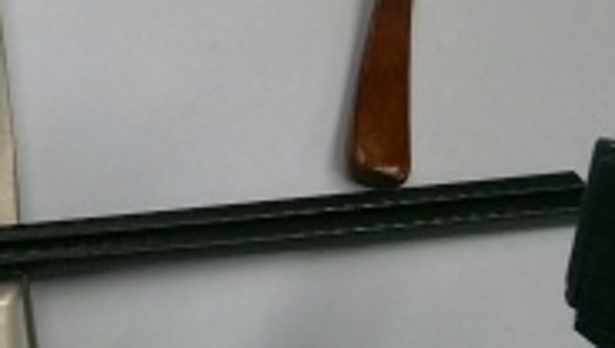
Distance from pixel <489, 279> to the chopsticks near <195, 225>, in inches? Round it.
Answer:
About 3 in.
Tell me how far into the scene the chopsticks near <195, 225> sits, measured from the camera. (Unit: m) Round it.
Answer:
Roughly 0.16 m from the viewpoint.
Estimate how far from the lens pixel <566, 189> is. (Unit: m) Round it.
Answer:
0.20 m.
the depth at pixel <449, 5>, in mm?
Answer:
I'd estimate 247 mm.
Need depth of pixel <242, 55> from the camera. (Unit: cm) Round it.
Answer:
Approximately 21 cm.
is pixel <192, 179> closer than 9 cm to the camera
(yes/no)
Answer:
no
